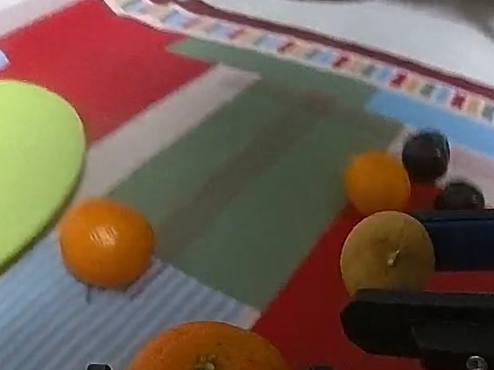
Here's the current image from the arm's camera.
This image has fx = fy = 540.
Input: will need to grip the smaller orange near (105, 238), how wide is it
I need it in centimetres.
Output: 3.9 cm
Input: Say which is nearer to the lens: the green plate near (3, 144) or the smaller orange near (105, 238).
Output: the smaller orange
Input: Calculate the distance from the green plate near (3, 144) to the smaller orange near (105, 238). I need it in centimetres.
Output: 13.5 cm
